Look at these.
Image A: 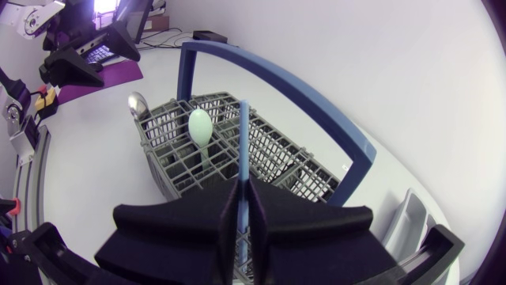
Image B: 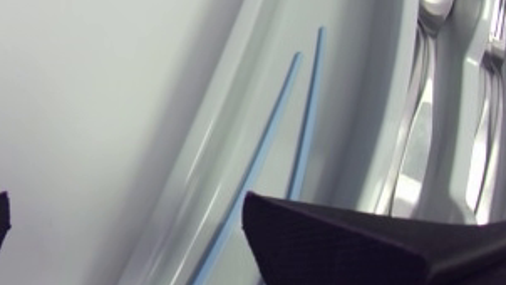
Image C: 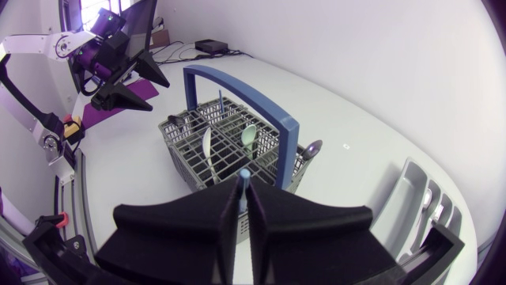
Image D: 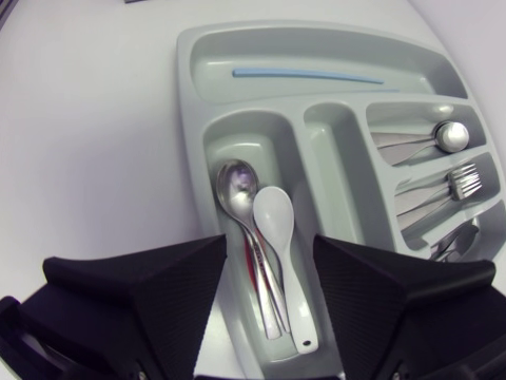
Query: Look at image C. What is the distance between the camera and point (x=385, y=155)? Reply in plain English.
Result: The camera is 39.8 centimeters from point (x=385, y=155).
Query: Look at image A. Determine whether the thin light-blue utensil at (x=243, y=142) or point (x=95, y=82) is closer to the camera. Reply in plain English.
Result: Looks like the thin light-blue utensil at (x=243, y=142).
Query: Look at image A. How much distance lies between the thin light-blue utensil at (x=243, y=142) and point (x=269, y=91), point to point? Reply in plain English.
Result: It comes to 51.6 centimeters.
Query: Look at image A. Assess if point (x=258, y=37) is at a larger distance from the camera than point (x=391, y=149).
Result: yes
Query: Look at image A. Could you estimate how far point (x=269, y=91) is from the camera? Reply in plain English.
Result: 59.1 centimeters, roughly.
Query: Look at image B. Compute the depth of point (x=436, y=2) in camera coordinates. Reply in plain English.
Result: About 23.9 centimeters from the camera.
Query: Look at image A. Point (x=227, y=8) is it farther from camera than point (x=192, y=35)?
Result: no
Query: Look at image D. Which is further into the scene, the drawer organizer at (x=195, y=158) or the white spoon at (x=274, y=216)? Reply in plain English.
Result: The white spoon is the more distant one.
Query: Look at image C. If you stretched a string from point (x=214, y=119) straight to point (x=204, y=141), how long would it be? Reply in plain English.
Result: Roughly 9.0 centimeters.
